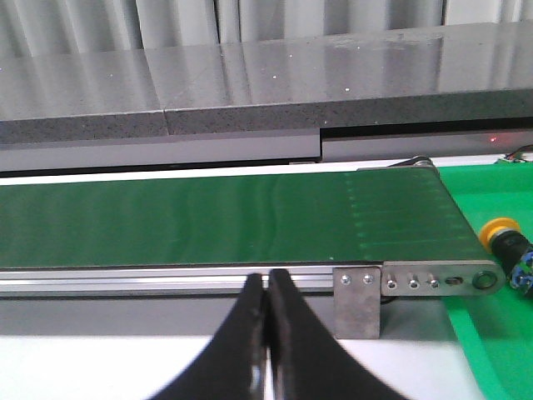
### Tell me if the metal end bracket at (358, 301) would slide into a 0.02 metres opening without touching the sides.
No.

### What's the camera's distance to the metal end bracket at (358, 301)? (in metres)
0.298

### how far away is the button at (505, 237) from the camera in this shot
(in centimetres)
35.2

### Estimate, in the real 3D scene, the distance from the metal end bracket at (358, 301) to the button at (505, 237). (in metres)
0.153

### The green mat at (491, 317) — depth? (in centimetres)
31.4

